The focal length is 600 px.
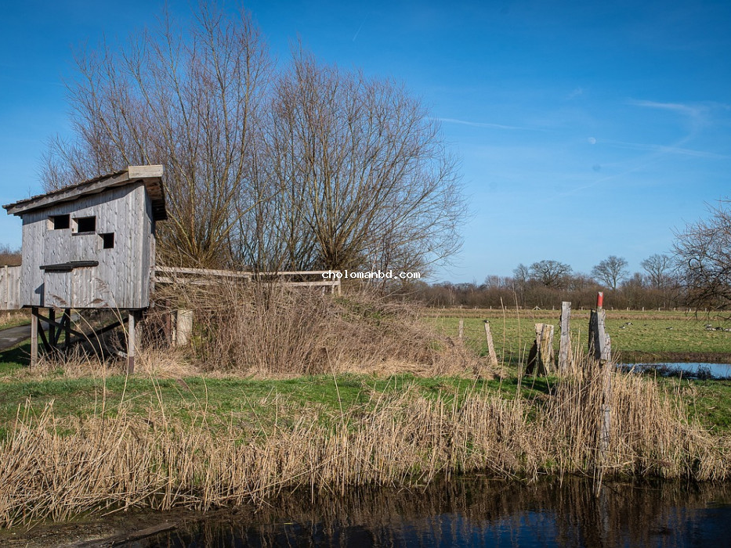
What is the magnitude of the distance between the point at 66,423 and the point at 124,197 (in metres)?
7.47

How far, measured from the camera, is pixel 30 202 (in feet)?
49.4

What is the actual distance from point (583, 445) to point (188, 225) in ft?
61.1

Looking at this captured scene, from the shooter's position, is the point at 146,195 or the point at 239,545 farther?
the point at 146,195

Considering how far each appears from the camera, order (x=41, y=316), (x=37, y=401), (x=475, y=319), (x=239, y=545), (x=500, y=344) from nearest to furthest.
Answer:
1. (x=239, y=545)
2. (x=37, y=401)
3. (x=41, y=316)
4. (x=500, y=344)
5. (x=475, y=319)

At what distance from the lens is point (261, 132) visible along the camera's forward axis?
2518 centimetres

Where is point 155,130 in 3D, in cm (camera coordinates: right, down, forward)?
(-830, -569, 2375)

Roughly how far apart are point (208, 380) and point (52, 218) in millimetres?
6564

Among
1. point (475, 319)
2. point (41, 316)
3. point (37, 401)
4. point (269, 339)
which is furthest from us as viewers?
point (475, 319)

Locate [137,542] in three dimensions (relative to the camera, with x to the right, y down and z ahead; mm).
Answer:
(-2455, 2897, 6474)

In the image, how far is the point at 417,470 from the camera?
856cm

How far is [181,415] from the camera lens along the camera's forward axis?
935 centimetres

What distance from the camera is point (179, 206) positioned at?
23.7 metres

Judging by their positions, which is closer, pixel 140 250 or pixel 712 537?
pixel 712 537

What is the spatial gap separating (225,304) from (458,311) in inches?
1505

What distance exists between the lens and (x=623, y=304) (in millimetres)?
55112

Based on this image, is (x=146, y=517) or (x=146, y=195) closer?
(x=146, y=517)

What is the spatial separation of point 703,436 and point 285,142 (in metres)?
20.0

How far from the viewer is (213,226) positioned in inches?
947

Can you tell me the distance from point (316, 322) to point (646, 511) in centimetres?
914

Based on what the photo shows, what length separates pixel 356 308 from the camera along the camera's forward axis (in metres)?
17.4

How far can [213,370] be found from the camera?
1430 centimetres

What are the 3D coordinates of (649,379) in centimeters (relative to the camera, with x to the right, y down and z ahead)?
(440, 163, 925)
